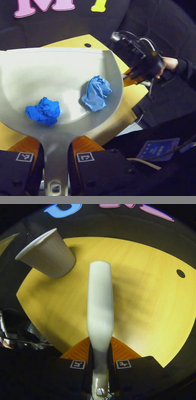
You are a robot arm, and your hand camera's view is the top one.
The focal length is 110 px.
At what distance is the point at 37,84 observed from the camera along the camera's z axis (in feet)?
0.446

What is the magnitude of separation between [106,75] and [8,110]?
16.0cm

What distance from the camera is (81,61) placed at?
0.163 meters

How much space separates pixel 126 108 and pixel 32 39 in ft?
2.282

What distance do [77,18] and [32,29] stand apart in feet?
0.983

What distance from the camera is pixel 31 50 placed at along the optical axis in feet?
0.425

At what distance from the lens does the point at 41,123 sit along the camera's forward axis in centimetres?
12.1

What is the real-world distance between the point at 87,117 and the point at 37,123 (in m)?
0.067

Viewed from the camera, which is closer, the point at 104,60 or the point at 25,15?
the point at 104,60

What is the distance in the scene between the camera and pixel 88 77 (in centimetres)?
16.7

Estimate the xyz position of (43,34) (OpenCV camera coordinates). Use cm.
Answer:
(-28.8, -43.1, 48.1)

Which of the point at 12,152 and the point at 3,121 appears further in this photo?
the point at 3,121

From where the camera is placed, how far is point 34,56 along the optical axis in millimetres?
133

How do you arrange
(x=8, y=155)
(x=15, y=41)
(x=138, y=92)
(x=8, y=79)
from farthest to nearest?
(x=138, y=92) > (x=15, y=41) > (x=8, y=79) > (x=8, y=155)

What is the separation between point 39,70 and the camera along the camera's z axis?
137 millimetres

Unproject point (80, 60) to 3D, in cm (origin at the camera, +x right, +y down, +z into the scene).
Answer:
(-2.5, -6.8, 16.2)

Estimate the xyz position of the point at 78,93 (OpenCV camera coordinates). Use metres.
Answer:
(-0.028, -0.008, 0.158)

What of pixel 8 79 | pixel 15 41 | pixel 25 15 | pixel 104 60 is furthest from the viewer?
pixel 15 41

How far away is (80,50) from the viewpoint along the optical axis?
16.2 centimetres

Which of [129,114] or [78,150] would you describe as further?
[129,114]

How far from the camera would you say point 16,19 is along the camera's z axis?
0.888 ft

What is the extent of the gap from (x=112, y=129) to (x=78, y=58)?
446 millimetres

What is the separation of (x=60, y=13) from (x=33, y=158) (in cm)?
69.0
